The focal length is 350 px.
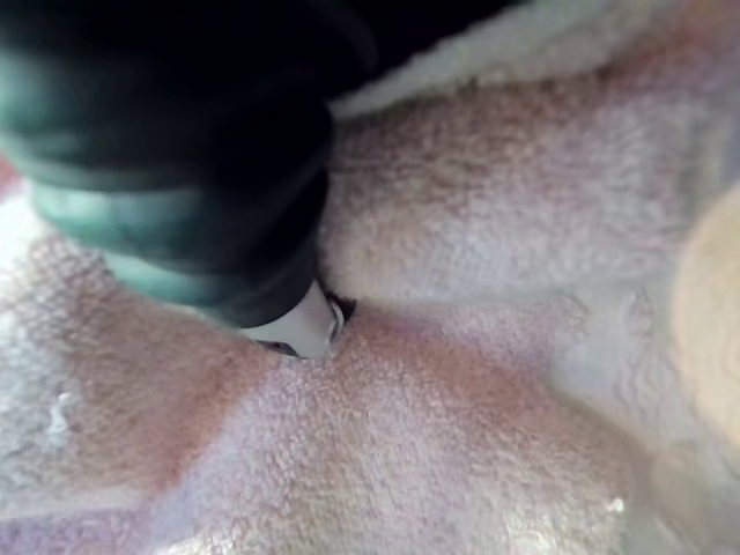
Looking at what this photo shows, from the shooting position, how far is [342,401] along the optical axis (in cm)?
9.4

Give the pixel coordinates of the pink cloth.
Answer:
(464,405)

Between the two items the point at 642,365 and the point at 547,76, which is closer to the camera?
the point at 547,76

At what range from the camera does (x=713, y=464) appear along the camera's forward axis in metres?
0.13

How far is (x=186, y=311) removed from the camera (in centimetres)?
8.0

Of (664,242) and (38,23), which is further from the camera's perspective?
(664,242)

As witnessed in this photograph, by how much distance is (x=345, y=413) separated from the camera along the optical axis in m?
0.09

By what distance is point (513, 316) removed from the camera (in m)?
0.11

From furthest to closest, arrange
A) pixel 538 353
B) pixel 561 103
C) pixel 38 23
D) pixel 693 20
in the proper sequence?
1. pixel 538 353
2. pixel 561 103
3. pixel 693 20
4. pixel 38 23

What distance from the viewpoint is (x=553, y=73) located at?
0.07 metres

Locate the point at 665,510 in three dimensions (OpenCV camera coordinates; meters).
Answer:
(0.118, 0.085, 0.132)

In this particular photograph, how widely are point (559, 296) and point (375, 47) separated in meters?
0.09

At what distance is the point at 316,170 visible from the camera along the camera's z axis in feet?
0.24

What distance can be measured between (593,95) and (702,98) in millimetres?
22

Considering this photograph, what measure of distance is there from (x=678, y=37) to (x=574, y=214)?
0.150 ft

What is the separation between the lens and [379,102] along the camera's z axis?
63 millimetres

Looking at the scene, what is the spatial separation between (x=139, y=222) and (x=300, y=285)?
0.03 m

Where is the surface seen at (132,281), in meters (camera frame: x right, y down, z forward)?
(-0.047, -0.002, 0.073)
